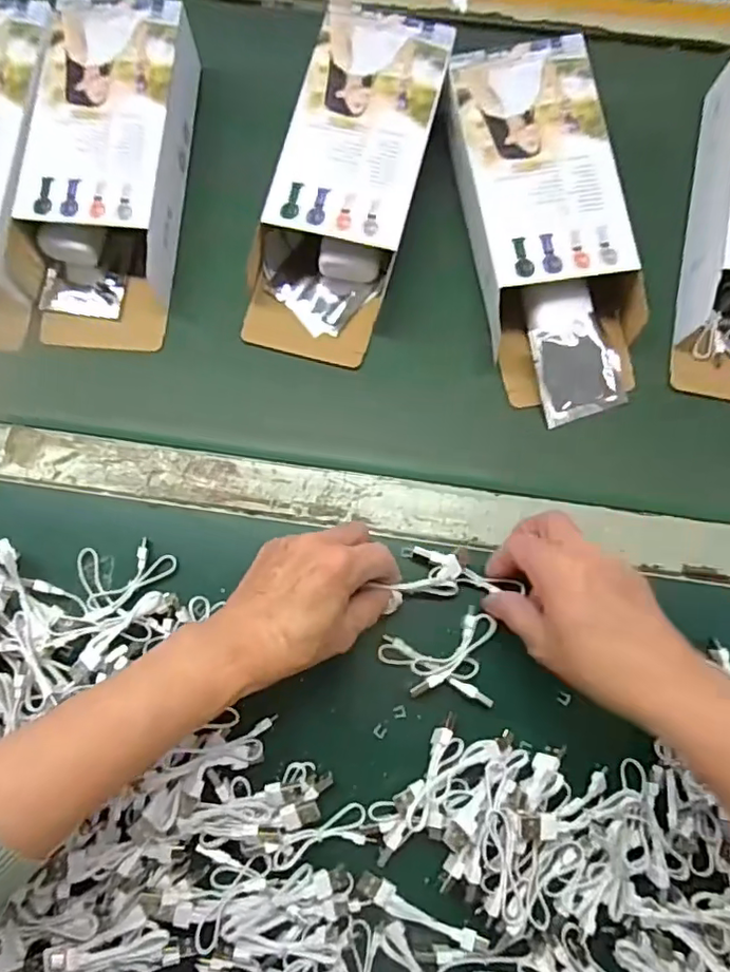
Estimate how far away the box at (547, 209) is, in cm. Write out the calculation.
Opposite edges: (508, 46), (591, 415)
True size ≈ 27.3 cm
Size in pixels = √((591 - 508)² + (415 - 46)²) = 378 px
Focal length ≈ 610 px
Distance from the camera = focal length × true size / size in pixels = 610 × 27.3 / 378 = 44.1 cm
